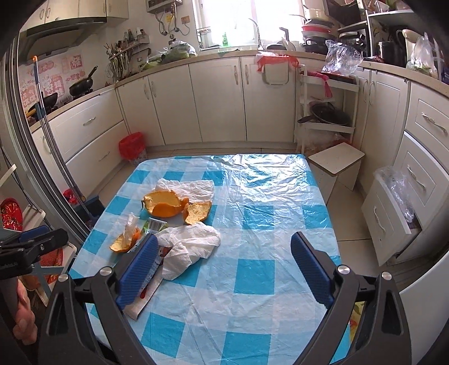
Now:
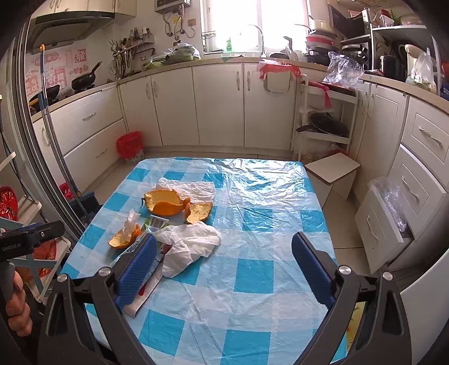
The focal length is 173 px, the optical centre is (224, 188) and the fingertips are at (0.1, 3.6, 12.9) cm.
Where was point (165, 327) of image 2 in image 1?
[166, 329]
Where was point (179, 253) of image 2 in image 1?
[177, 255]
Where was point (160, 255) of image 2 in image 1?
[159, 258]
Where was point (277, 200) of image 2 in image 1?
[278, 195]
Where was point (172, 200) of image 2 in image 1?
[171, 201]
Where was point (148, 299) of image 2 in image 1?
[149, 302]
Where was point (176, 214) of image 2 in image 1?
[175, 215]
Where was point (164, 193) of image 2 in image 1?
[163, 194]
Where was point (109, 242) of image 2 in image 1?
[111, 246]
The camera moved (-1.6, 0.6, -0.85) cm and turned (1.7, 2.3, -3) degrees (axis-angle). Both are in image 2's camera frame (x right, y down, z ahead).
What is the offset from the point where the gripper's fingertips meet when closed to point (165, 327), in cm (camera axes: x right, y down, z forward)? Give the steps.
Match in image 1: (166, 329)
Lens distortion: too large to triangulate
Estimated depth ≈ 16.1 cm
Right of the camera ≈ -7.7 cm
Down from the camera ≈ 18.2 cm
Offset = (right, down, depth) - fingertips = (-7.7, 18.2, 16.1) - (0.1, 3.6, 12.9) = (-7.8, 14.6, 3.2) cm
Would closing now pinch that exact spot? no
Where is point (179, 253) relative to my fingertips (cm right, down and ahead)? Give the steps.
Match in image 1: (177, 255)
Lens distortion: small
With the camera's turn undone = (177, 255) rotated by (-1.7, -2.3, 3) degrees = (165, 259)
Parallax in x = 165 - 179 = -14 px
Pixels from centre = 165 - 224 = -59 px
Depth = (focal length * move right - pixels from centre * move ahead) / parallax = (173 * (-1.6) - (-59) * (-0.85)) / (-14) = (-276.8 - 50.15) / (-14) = -326.95 / (-14) = 23.4 cm
Right of the camera ≈ -6.6 cm
Down from the camera ≈ 9.5 cm
Offset = (right, down, depth) - fingertips = (-6.6, 9.5, 23.4) - (0.1, 3.6, 12.9) = (-6.7, 5.9, 10.5) cm
Would closing now pinch that exact spot? no
